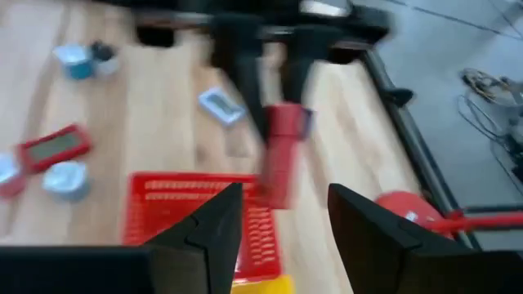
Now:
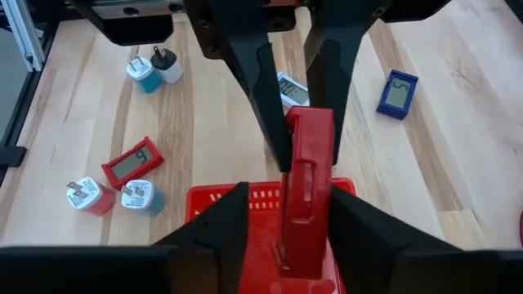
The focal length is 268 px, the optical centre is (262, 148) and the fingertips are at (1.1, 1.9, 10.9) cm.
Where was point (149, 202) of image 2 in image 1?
[80, 185]
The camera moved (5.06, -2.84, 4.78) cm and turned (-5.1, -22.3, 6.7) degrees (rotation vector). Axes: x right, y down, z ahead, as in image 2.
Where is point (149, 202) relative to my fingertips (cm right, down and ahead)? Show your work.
In image 1: (80, 185)
Lens distortion: small
With the camera's turn undone = (80, 185) rotated by (5.1, 22.3, -6.7) degrees = (210, 169)
Disparity in x = 210 - 149 = 61 px
Pixels from centre = 210 - 262 = -52 px
Depth = (focal length · move right - pixels from centre · move ahead) / disparity = (268 · 5.06 - (-52) · 4.78) / 61 = (1356.08 - (-248.56)) / 61 = 1604.64 / 61 = 26.3 cm
Right of the camera = (x - centre x) · depth / focal length = (149 - 262) · 26.3 / 268 = -11.1 cm
Down from the camera = (y - centre y) · depth / focal length = (202 - 148) · 26.3 / 268 = 5.3 cm
From the fingertips = (right, down, depth) - fingertips = (-11.1, 5.3, 26.3) - (1.1, 1.9, 10.9) = (-12.2, 3.4, 15.4) cm
Between the fingers? no
